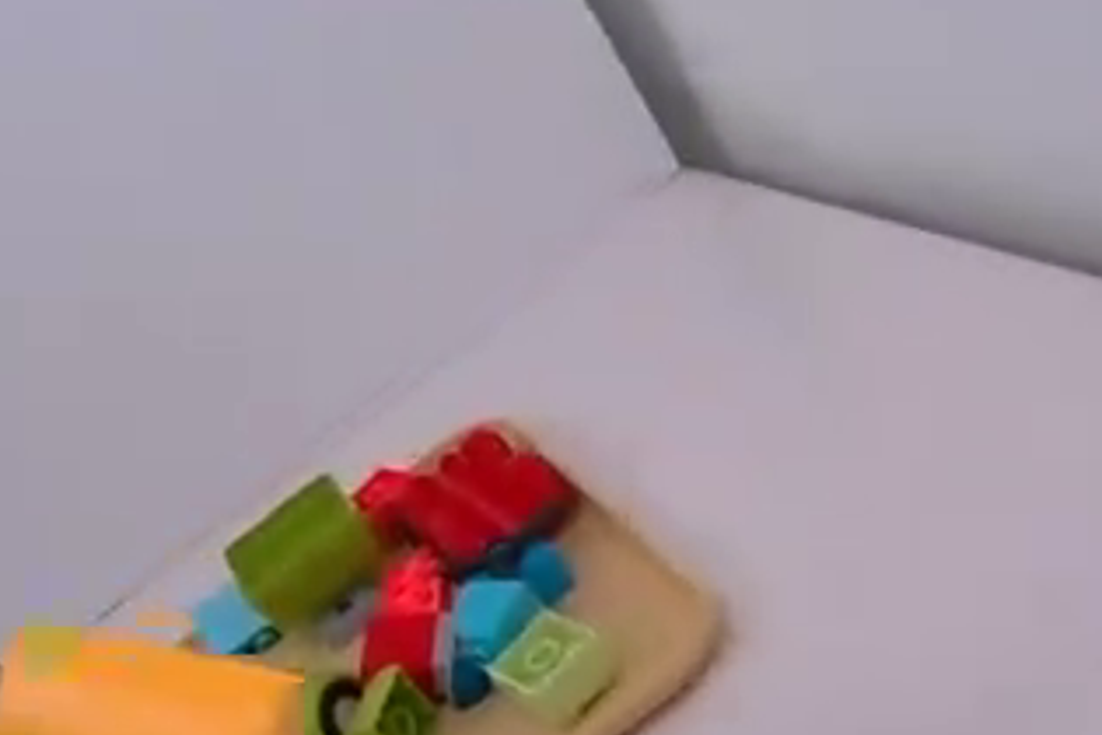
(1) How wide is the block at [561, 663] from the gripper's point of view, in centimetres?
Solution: 3.6 centimetres
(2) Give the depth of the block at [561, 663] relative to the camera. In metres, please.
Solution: 0.479 metres
